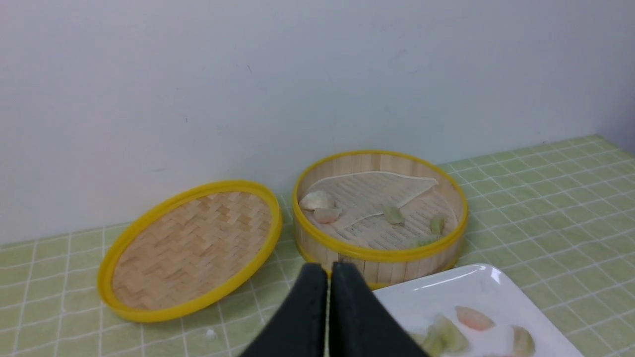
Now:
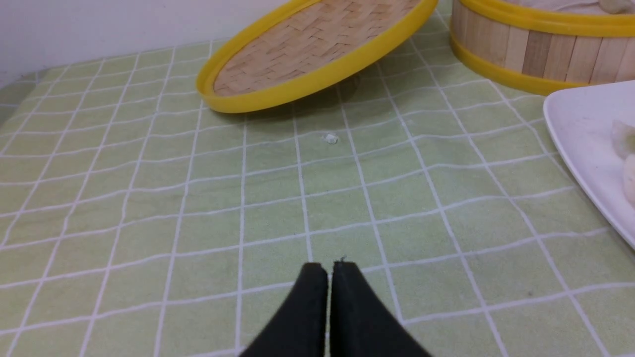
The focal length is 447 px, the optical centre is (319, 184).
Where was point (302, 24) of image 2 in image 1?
[183, 218]
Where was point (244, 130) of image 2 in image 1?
[141, 328]
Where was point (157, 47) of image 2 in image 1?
[52, 234]
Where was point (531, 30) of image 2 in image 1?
[339, 253]
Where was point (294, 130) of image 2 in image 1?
[182, 327]
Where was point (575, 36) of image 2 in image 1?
[364, 261]
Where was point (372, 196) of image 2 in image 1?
out of view
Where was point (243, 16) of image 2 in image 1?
[133, 208]
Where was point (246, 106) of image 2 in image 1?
[145, 319]
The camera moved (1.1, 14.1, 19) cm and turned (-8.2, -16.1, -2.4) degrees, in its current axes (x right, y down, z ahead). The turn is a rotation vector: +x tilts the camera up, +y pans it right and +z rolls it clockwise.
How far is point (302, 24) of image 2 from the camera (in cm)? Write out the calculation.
Same point in image 1: (183, 218)
Lens distortion: small
With the camera's turn undone = (183, 218) rotated by (8.2, 16.1, 2.4) degrees = (313, 151)
Shift in y = 151 - 24 = 127 px
Pixels from centre = 151 - 184 = -33 px
Depth = (focal length * move down - pixels from centre * move ahead) / shift = (447 * 14.1 - (-33) * 19) / 127 = (6302.7 - (-627)) / 127 = 6929.7 / 127 = 54.6 cm
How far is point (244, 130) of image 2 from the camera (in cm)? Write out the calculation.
Same point in image 1: (141, 328)
Lens distortion: small
With the camera's turn undone = (141, 328) rotated by (8.2, 16.1, 2.4) degrees = (275, 248)
Shift in y = 248 - 130 = 118 px
Pixels from centre = 248 - 184 = 64 px
Depth = (focal length * move down - pixels from centre * move ahead) / shift = (447 * 14.1 - 64 * 19) / 118 = (6302.7 - 1216) / 118 = 5086.7 / 118 = 43.1 cm
